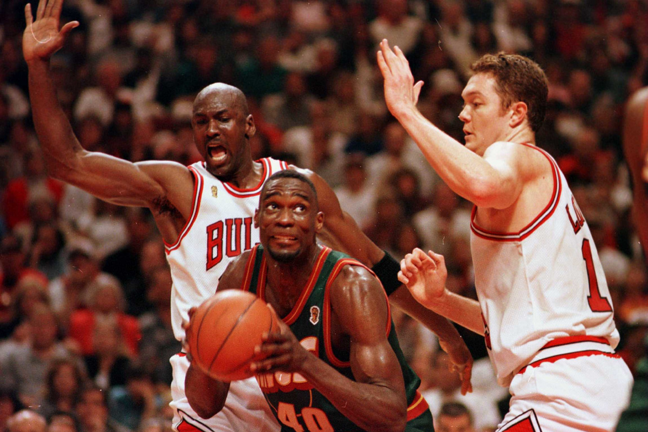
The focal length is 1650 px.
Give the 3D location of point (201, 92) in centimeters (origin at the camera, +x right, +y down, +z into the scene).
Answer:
(-62, -62, 829)

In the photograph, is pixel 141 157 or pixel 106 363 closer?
pixel 106 363

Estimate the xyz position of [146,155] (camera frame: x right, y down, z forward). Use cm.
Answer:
(-178, -61, 1647)

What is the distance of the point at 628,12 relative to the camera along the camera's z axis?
65.2 ft

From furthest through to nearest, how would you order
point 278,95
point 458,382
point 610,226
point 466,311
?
point 278,95 > point 610,226 > point 458,382 > point 466,311

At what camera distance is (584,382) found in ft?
18.9

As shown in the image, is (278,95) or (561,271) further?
(278,95)

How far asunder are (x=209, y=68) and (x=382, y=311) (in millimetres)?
12064

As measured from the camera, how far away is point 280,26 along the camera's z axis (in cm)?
1953

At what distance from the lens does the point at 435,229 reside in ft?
50.0

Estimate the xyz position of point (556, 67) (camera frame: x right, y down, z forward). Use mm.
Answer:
(2621, -1677, 18547)

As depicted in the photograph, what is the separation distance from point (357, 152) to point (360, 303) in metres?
10.7

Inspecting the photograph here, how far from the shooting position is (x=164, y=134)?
16844 millimetres

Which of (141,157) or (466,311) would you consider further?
(141,157)

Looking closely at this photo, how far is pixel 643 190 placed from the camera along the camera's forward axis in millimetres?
4484

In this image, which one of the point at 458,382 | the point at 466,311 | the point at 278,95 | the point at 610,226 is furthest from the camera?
the point at 278,95

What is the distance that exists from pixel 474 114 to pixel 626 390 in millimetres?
1405

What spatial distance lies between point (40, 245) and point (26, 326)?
207 centimetres

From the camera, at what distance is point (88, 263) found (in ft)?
48.9

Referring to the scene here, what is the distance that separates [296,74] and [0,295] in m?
4.84

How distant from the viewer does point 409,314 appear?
8273mm

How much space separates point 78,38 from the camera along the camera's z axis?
19187 millimetres

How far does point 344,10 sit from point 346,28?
1.96 ft
